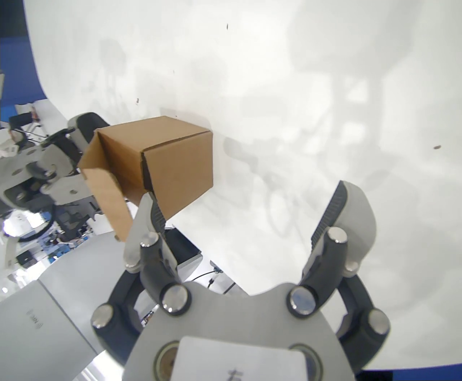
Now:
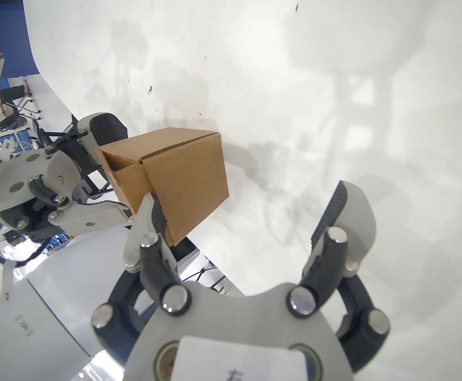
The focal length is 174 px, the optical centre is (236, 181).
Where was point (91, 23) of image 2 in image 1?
[84, 47]
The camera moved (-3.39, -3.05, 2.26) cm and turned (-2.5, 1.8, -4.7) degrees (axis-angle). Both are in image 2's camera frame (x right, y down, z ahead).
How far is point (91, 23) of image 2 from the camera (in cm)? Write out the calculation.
In image 1: (84, 47)
Lens distortion: too large to triangulate
Depth by eye ≈ 19.5 cm
